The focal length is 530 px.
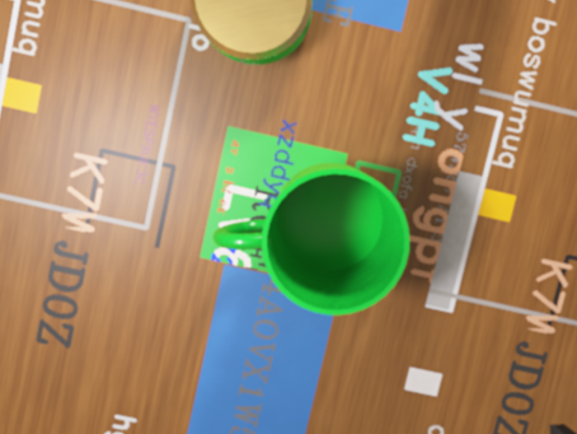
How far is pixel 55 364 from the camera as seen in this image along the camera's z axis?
0.44m

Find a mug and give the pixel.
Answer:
(328, 239)

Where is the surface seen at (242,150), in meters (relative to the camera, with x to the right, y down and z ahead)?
(-0.035, -0.051, 0.410)

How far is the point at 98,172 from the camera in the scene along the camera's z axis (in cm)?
41.7

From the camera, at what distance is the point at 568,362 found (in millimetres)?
422

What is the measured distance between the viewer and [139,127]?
411 mm

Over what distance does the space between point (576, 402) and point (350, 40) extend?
0.35 meters

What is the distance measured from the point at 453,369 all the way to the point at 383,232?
0.13 metres

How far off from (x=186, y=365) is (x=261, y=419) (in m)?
0.07

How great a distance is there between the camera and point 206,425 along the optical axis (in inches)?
17.41

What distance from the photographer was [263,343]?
431mm

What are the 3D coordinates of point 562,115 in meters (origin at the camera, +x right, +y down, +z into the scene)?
(0.215, -0.080, 0.395)

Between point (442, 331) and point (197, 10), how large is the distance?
30.6 cm

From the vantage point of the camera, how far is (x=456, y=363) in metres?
0.43

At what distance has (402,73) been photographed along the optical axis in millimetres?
396
